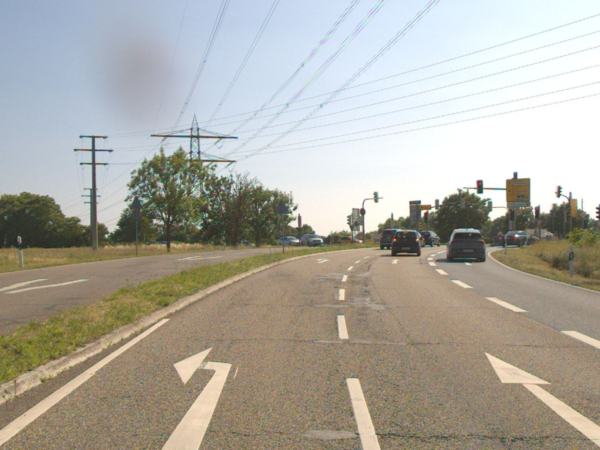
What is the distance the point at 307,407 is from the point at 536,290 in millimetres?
14334

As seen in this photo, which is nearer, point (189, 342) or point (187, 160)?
point (189, 342)

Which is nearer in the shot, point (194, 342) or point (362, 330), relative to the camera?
point (194, 342)

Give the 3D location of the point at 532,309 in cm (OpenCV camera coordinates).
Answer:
(464, 160, 1521)

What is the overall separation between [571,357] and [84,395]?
5925mm

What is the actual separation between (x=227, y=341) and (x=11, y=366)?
3426mm

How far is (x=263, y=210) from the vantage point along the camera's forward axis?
70313 millimetres

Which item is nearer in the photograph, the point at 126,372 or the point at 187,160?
the point at 126,372

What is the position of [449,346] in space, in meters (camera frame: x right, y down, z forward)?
(2.01, 1.56, 10.21)

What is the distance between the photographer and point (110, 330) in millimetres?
10395

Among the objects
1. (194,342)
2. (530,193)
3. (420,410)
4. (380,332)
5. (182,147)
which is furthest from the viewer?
(530,193)

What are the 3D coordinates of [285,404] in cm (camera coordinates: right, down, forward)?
(-13, 151, 668)

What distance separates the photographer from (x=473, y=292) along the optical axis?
62.7 feet

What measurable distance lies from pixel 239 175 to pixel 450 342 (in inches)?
2183

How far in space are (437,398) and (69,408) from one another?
3317 mm

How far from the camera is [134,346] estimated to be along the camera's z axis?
32.4 feet

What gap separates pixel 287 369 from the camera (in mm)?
8537

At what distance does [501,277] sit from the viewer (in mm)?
24810

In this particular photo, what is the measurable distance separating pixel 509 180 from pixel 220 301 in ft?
218

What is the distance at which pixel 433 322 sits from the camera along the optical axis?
12.8m

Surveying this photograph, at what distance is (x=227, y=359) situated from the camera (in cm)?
898

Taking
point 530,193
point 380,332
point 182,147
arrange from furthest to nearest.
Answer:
point 530,193
point 182,147
point 380,332

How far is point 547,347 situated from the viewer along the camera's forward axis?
10223 mm
